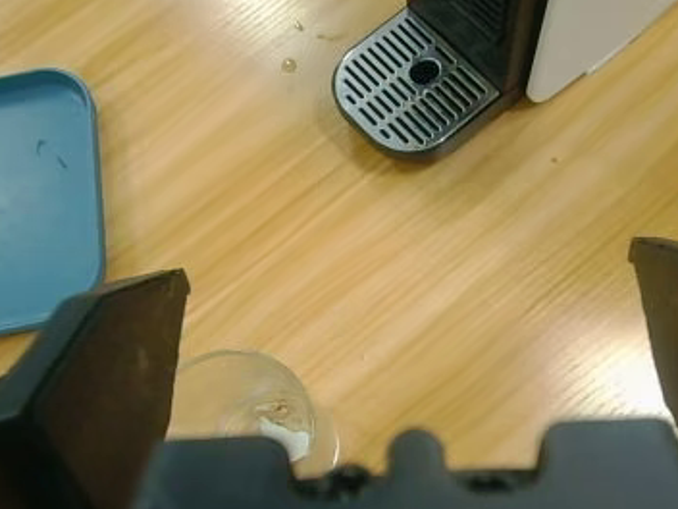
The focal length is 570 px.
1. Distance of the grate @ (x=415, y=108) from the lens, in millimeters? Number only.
338
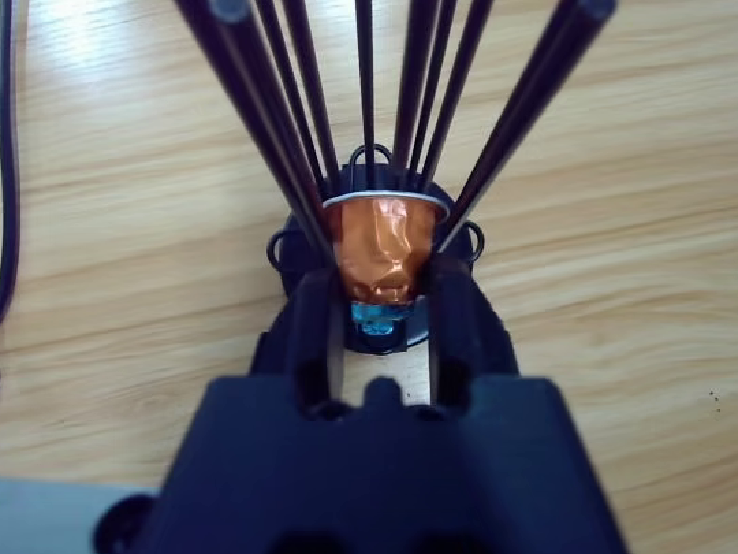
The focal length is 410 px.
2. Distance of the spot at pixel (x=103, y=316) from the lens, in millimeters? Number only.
231
